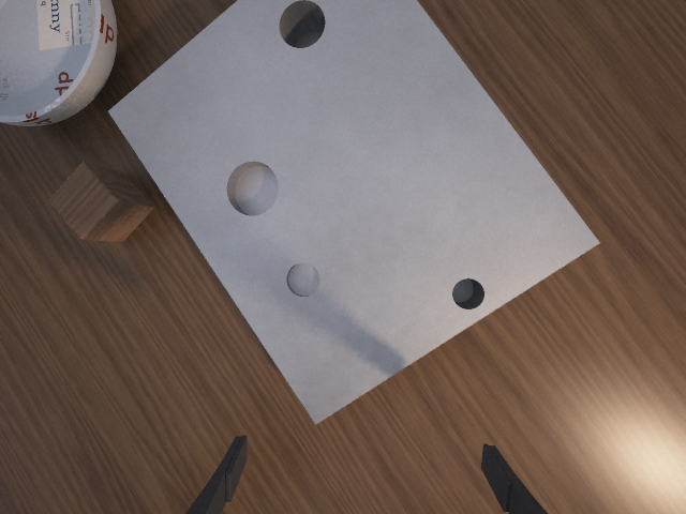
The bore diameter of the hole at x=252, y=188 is 1.0in.
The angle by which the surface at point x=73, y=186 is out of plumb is 90°.
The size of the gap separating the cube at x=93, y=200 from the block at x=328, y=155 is 0.9in.
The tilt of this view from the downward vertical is 8°.
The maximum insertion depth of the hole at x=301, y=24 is 0.9in.
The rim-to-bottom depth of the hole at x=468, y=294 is 0.9in.
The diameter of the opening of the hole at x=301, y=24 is 0.9in.
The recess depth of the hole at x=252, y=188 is 0.4in.
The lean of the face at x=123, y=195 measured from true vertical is 0°.
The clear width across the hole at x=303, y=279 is 0.6in.
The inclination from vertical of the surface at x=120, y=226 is 0°.
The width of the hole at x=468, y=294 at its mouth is 0.5in.
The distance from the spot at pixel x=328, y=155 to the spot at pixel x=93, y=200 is 4.9in.
